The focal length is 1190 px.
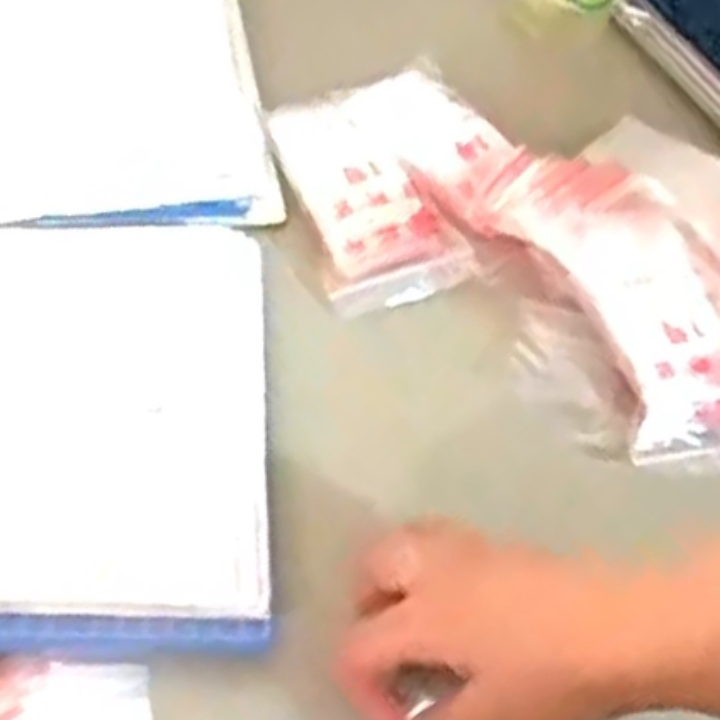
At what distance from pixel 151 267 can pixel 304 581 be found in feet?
0.611

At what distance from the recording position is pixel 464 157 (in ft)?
2.151

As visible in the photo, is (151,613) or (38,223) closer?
(151,613)

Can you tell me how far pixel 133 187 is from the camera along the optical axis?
0.624 meters

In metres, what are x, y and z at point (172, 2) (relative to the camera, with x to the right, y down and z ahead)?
(-0.109, -0.204, 0.702)

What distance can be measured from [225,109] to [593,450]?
267mm

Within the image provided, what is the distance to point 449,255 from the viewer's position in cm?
62.8

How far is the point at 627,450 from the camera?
0.577 m

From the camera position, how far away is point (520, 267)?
633 mm

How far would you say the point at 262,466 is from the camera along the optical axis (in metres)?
0.533

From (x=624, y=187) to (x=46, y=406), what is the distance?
0.323 metres

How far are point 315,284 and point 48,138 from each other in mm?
166

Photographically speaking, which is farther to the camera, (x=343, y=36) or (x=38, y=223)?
(x=343, y=36)

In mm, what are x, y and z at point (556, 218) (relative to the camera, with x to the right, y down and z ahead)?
(98, -70, 630)

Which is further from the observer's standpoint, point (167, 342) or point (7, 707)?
point (167, 342)

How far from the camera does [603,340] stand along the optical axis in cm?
61.0

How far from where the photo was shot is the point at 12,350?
0.556m

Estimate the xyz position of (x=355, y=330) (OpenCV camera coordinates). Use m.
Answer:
(-0.003, -0.014, 0.598)

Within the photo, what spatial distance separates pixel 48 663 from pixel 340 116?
13.53 inches

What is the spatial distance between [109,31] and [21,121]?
0.275ft

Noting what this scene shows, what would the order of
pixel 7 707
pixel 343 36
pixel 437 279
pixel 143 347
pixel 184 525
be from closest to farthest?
pixel 7 707 → pixel 184 525 → pixel 143 347 → pixel 437 279 → pixel 343 36

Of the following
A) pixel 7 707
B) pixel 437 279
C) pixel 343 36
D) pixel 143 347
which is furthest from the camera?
pixel 343 36

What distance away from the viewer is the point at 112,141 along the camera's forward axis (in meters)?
0.638
